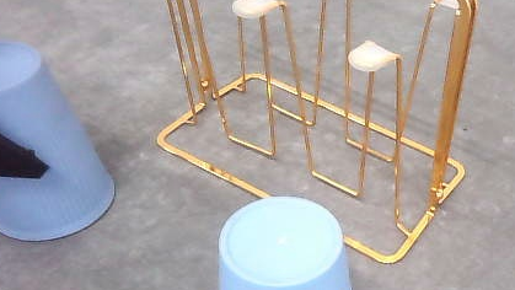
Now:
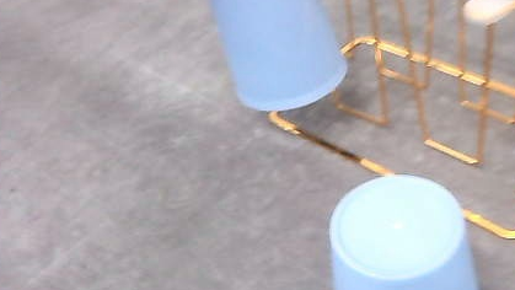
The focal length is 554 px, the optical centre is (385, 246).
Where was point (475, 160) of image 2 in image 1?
[355, 192]
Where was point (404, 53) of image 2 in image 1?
[294, 91]
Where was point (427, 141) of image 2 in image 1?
[312, 173]
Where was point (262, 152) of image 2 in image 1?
[147, 175]
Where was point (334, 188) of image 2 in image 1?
[221, 212]
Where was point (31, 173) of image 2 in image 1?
out of view
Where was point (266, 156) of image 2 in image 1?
[151, 179]
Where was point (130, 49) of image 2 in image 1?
hidden
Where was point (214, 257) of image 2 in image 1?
[92, 275]
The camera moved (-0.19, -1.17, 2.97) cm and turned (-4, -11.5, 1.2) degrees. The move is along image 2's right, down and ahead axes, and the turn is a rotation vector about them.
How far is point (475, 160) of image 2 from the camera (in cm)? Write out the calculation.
Match in image 1: (355, 192)
Lens distortion: small
With the camera's turn undone = (355, 192) rotated by (4, 11.5, -1.2) degrees = (466, 151)
Parallax in x = 466 - 475 = -9 px, too small to triangulate
Depth: about 39.1 cm
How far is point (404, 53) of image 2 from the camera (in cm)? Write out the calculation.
Match in image 1: (294, 91)
Lens distortion: small
With the camera's turn undone = (294, 91) rotated by (4, 11.5, -1.2) degrees = (402, 51)
Parallax in x = 402 - 404 = -2 px, too small to triangulate
Depth: about 47.4 cm
